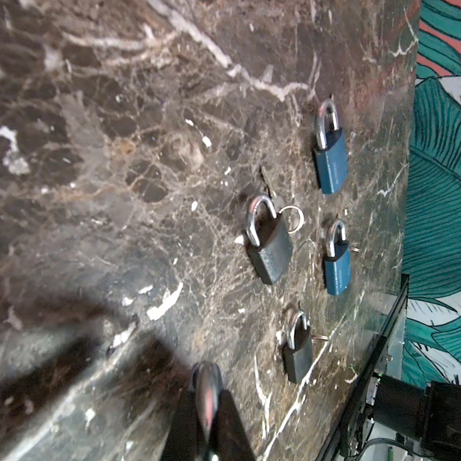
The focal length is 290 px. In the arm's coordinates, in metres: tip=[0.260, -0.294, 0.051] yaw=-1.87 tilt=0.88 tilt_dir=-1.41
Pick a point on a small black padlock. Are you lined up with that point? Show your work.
Small black padlock: at (299, 356)
Spot straight below the gripper: (136, 366)
Error right in the picture ≈ 0.134 m
Error up in the picture ≈ -0.042 m, ignoring height (the point only appears above the landing spot because of the viewpoint)
Picture right, in the arm's axes = (cos(yaw), sin(yaw)) = (cos(-1.87), sin(-1.87)) = (-0.295, -0.956)
Picture up, in the arm's axes = (-sin(yaw), cos(yaw)) = (0.956, -0.295)
Move = error right × picture right + error up × picture up = 0.134 × (-0.295, -0.956) + (-0.042) × (0.956, -0.295) = (-0.080, -0.116) m
New position = tip + move = (0.260, -0.294) + (-0.080, -0.116) = (0.180, -0.410) m
Length of the move = √((-0.080)² + (-0.116)²) = 0.141 m
Lined up (within 0.02 m)? 0.141 ≥ 0.02, so no
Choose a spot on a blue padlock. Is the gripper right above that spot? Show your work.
Blue padlock: at (338, 257)
Spot straight below the gripper: (136, 366)
Error right in the picture ≈ 0.198 m
Error up in the picture ≈ 0.021 m
Picture right, in the arm's axes = (cos(yaw), sin(yaw)) = (cos(-1.87), sin(-1.87)) = (-0.295, -0.956)
Picture up, in the arm's axes = (-sin(yaw), cos(yaw)) = (0.956, -0.295)
Move = error right × picture right + error up × picture up = 0.198 × (-0.295, -0.956) + 0.021 × (0.956, -0.295) = (-0.038, -0.195) m
New position = tip + move = (0.260, -0.294) + (-0.038, -0.195) = (0.222, -0.489) m
Length of the move = √((-0.038)² + (-0.195)²) = 0.199 m
Lined up (within 0.02 m)? 0.199 ≥ 0.02, so no
